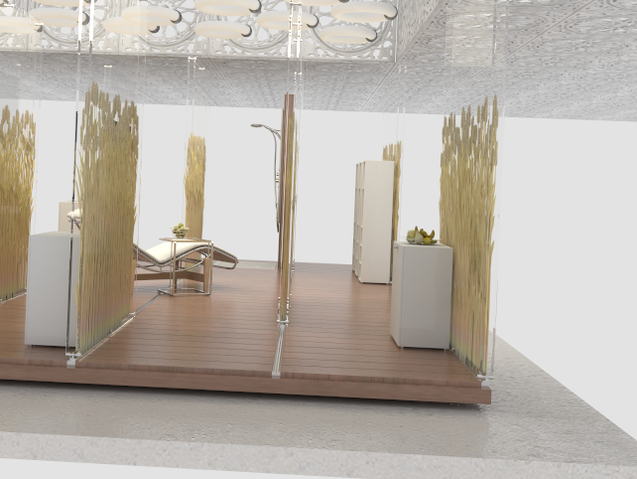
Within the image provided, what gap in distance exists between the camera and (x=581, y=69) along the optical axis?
1153 cm

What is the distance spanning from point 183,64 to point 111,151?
659 centimetres

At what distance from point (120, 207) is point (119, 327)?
0.91 metres

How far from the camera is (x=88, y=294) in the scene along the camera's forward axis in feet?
18.0

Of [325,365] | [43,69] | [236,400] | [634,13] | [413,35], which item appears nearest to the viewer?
[236,400]

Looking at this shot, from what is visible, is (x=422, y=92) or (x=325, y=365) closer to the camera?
(x=325, y=365)

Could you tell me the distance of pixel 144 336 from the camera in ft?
20.7

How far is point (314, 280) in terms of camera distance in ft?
35.1

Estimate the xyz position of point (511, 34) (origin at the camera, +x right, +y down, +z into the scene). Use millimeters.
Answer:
(2002, -2131, 9194)

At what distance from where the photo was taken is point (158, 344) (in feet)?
19.8

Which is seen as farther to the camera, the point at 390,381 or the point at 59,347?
the point at 59,347

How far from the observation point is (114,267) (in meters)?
6.24

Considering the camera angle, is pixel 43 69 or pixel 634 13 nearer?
pixel 634 13

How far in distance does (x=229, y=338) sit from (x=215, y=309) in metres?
1.45

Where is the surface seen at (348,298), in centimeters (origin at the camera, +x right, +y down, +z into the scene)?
(30, 60, 910)

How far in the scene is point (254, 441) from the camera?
14.6 ft

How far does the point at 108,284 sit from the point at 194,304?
2059 millimetres

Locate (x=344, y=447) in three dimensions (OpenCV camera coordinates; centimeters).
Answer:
(13, 103, 444)

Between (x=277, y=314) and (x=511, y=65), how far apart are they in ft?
17.9

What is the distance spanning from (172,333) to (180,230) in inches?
95.0

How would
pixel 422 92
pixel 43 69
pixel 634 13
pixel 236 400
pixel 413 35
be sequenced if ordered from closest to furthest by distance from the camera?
pixel 236 400
pixel 634 13
pixel 413 35
pixel 43 69
pixel 422 92

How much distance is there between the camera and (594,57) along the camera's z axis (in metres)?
10.6

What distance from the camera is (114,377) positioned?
528cm
